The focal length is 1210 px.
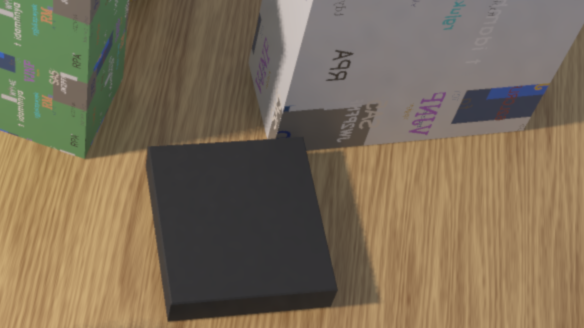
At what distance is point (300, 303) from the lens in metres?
0.636

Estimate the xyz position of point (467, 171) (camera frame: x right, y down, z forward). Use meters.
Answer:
(0.102, 0.004, 0.711)

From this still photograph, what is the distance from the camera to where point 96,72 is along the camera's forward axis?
62.7 cm

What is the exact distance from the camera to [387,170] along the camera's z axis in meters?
0.702

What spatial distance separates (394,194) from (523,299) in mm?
92

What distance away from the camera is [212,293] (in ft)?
2.022

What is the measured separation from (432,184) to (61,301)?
22.3cm

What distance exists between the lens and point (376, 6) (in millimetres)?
599

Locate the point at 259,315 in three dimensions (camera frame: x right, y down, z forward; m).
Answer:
(-0.017, 0.080, 0.638)

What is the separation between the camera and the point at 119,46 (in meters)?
0.665

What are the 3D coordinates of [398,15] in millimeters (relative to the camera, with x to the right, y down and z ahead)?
(53, -74, 609)

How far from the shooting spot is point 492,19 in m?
0.630

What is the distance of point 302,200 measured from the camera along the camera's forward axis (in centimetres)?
65.6

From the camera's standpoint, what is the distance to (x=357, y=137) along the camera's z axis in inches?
27.53

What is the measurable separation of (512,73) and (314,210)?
13.5 centimetres
